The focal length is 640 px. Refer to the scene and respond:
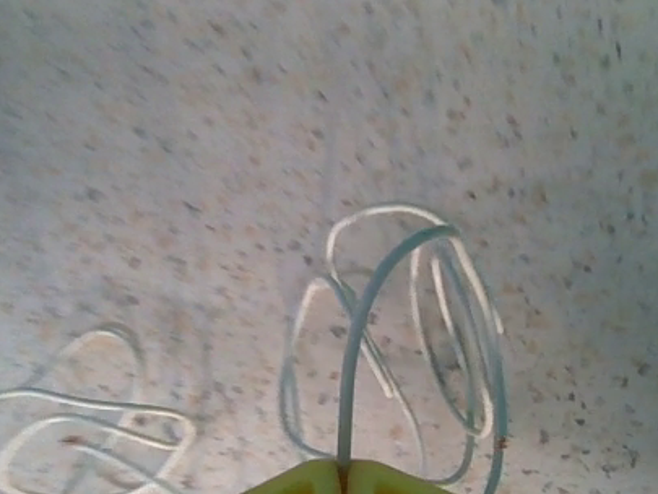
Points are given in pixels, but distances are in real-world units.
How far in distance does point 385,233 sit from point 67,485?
0.131m

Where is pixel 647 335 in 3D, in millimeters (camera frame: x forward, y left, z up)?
(140, -71, -20)

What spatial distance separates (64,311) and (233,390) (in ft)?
0.226

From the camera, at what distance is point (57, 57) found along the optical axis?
0.726 feet

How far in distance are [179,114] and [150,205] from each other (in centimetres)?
3.0

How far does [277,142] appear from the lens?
18.2 centimetres

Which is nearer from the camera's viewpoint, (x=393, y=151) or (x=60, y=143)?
(x=393, y=151)

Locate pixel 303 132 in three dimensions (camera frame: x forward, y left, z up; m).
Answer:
(0.180, 0.007, 0.032)

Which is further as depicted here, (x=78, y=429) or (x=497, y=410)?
(x=78, y=429)

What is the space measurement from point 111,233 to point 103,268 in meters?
0.012

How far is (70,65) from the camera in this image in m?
0.218

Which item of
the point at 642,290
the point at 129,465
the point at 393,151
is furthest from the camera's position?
the point at 129,465

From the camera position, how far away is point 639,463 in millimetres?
138

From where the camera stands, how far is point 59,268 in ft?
0.692

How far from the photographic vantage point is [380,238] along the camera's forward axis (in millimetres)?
167

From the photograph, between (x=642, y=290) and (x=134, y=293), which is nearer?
(x=642, y=290)

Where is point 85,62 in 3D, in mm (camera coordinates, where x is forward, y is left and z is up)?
(216, 82, 62)

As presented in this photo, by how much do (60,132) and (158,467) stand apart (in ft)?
0.379

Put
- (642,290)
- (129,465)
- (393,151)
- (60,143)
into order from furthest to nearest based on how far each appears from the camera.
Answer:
1. (60,143)
2. (129,465)
3. (393,151)
4. (642,290)

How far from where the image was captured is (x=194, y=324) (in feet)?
0.616

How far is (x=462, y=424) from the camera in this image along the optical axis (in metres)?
0.154

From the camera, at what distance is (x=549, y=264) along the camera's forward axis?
0.149 metres

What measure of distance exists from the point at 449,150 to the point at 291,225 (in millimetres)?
48
